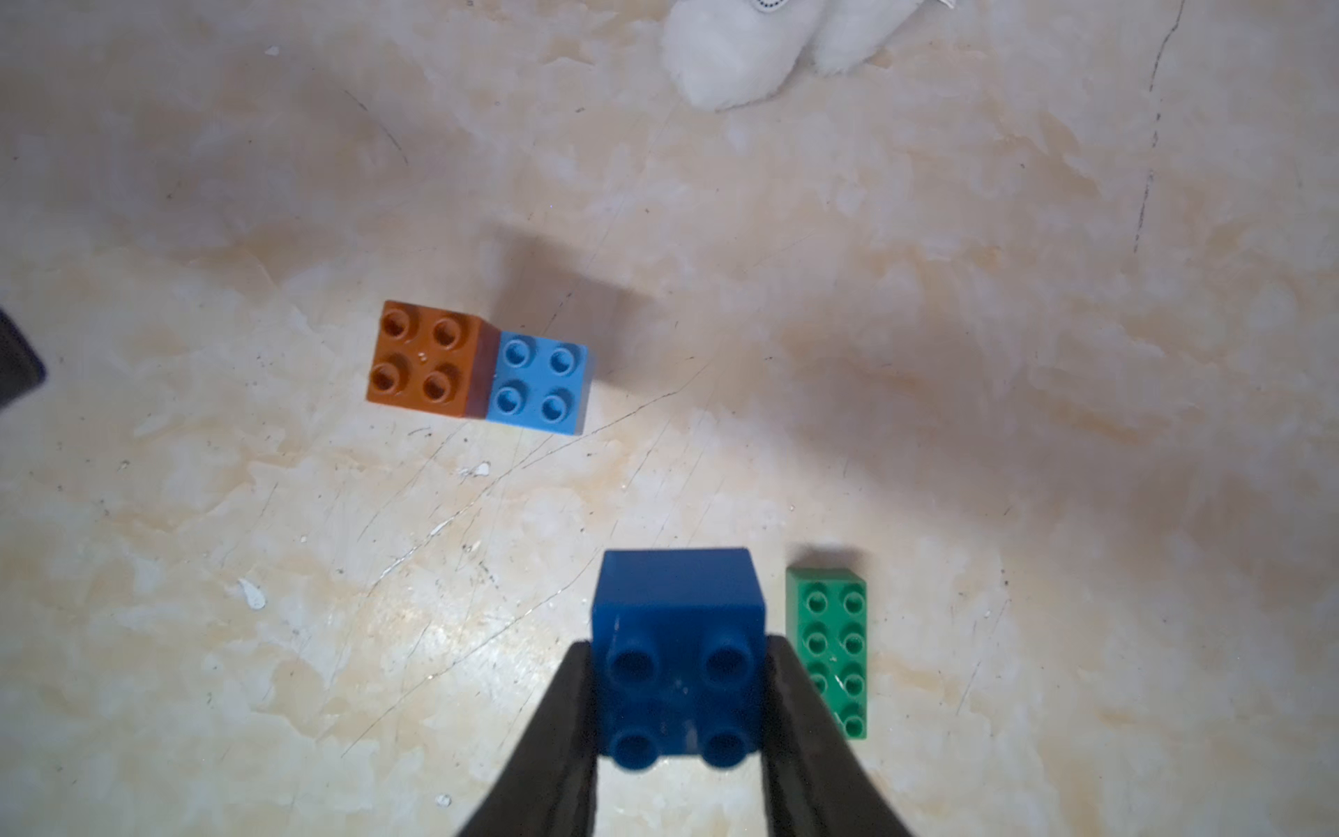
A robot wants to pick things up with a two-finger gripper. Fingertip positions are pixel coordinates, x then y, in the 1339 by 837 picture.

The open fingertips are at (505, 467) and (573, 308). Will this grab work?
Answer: Yes

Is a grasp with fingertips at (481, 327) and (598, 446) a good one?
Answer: No

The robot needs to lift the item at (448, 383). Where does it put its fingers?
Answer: [[489, 455], [513, 305]]

